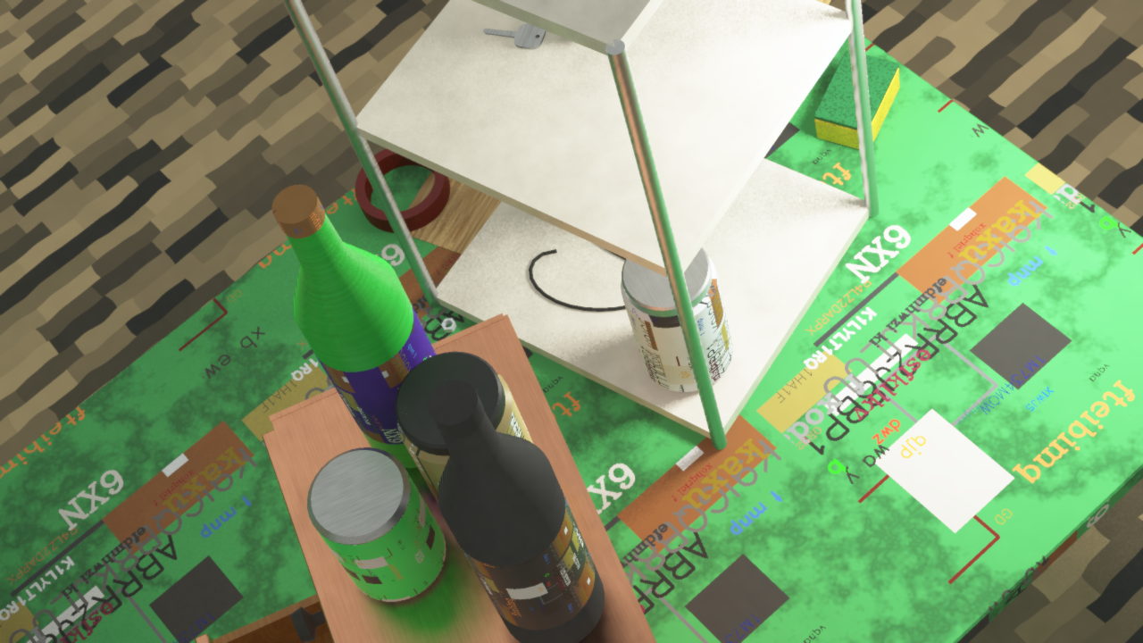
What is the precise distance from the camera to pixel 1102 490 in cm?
170.2

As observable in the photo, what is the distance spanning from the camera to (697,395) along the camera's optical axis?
1810 millimetres

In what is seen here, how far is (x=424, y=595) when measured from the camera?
138.5cm

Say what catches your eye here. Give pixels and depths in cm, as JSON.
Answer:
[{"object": "bottle", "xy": [353, 318], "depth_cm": 127.3}, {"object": "jar", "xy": [664, 325], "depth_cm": 170.3}]

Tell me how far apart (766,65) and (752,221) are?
295 millimetres

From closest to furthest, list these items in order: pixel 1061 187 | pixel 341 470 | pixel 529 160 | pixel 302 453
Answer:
pixel 341 470 → pixel 302 453 → pixel 529 160 → pixel 1061 187

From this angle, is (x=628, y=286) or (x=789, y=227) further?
(x=789, y=227)

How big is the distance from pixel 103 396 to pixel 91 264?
102.7 centimetres

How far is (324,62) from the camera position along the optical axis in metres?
1.60

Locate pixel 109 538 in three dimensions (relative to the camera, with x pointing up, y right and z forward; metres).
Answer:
(-0.213, -0.454, 1.869)

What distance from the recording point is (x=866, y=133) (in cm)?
177.5

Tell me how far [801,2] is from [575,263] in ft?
1.28

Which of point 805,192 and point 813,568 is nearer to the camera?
point 813,568

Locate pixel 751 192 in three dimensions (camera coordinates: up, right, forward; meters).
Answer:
(0.130, 0.181, 1.918)

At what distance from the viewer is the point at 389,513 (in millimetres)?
1299

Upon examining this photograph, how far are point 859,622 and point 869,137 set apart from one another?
1.477 ft

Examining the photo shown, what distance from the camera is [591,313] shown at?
187.9 cm

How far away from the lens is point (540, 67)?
167.6 centimetres
